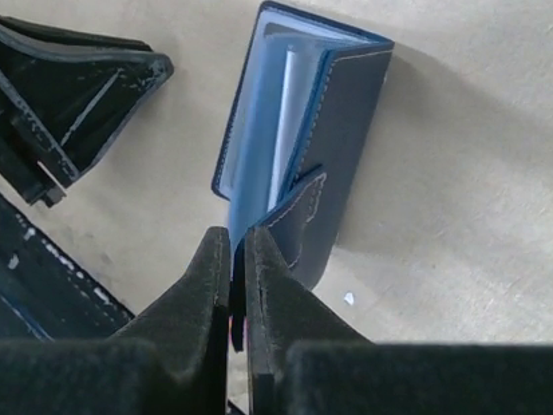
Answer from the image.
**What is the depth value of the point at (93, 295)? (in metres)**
0.370

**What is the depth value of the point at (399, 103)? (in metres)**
0.258

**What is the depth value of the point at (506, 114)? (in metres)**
0.237

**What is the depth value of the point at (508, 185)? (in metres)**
0.242

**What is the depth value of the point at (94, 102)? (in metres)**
0.275

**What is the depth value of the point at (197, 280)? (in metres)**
0.105

